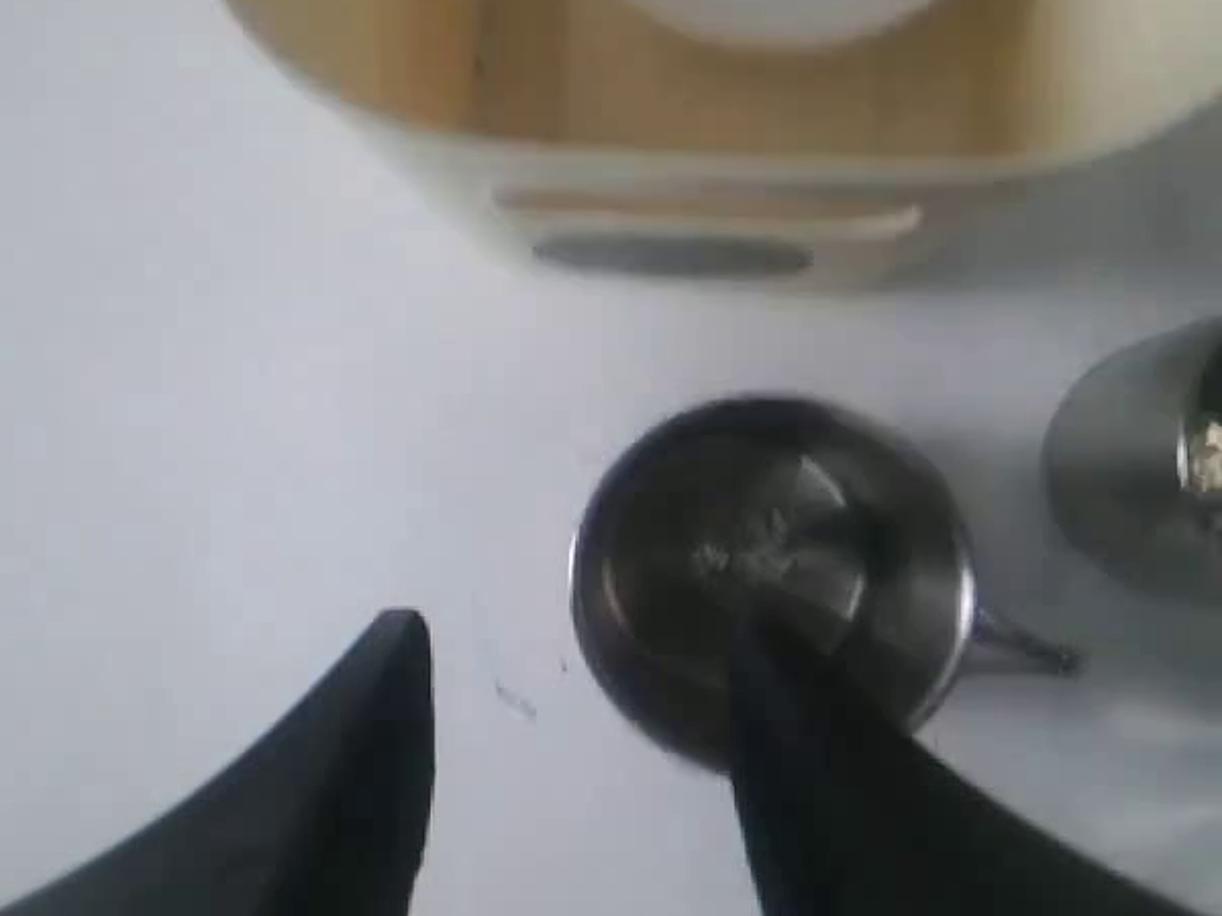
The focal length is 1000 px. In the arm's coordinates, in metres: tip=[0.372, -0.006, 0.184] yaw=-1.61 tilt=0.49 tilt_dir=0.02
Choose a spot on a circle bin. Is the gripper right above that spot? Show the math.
Circle bin: pixel (462, 62)
Spot straight below the gripper: (589, 600)
Error right in the image ≈ -0.041 m
Error up in the image ≈ 0.167 m
Image right, in the arm's axes = (cos(yaw), sin(yaw)) = (cos(-1.61), sin(-1.61)) = (-0.039, -0.999)
Image up, in the arm's axes = (-sin(yaw), cos(yaw)) = (0.999, -0.039)
Move = error right × image right + error up × image up = -0.041 × (-0.039, -0.999) + 0.167 × (0.999, -0.039) = (0.168, 0.034) m
New position = tip + move = (0.372, -0.006) + (0.168, 0.034) = (0.540, 0.028) m
Distance to move = √(0.168² + 0.034²) = 0.171 m
Lined up (within 0.02 m)? 0.171 ≥ 0.02, so no
